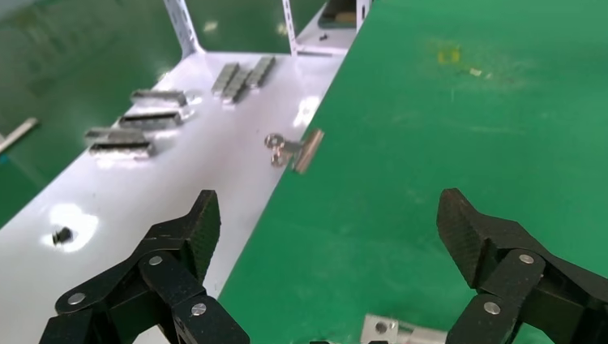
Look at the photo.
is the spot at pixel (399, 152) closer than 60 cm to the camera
yes
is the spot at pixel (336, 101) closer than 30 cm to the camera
no
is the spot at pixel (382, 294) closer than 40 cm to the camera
yes
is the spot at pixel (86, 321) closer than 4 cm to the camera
no
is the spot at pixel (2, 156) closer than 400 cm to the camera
yes
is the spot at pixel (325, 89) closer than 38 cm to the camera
no
